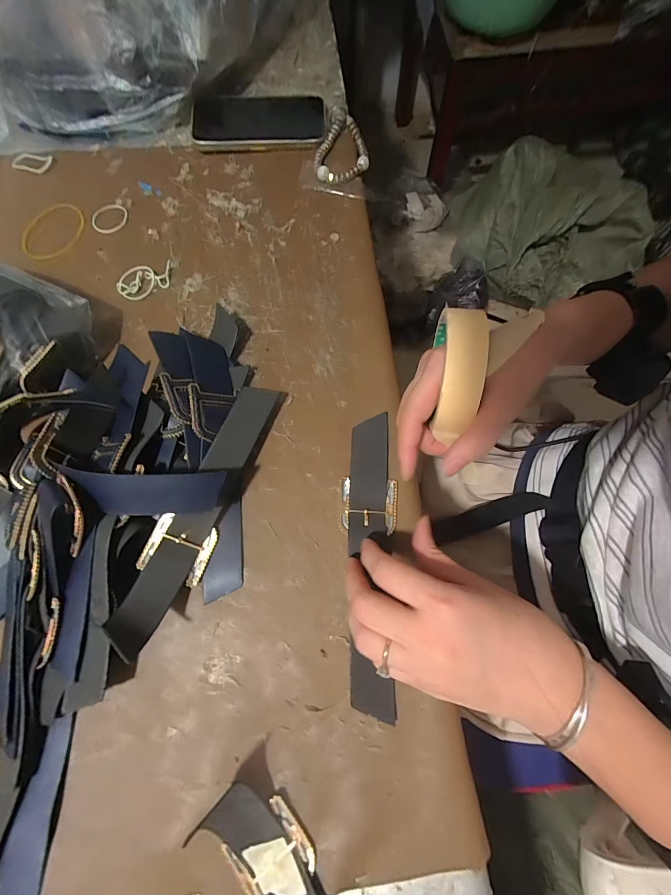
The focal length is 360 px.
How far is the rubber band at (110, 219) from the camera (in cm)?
39.9
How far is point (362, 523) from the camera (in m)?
0.282
